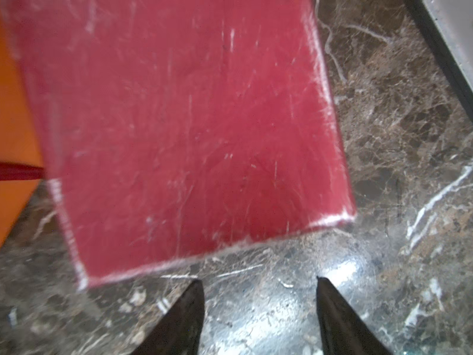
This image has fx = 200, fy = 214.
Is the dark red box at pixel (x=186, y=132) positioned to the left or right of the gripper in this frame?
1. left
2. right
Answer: 1.
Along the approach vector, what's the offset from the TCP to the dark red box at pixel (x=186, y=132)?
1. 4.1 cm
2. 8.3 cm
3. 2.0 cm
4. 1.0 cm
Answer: 3.
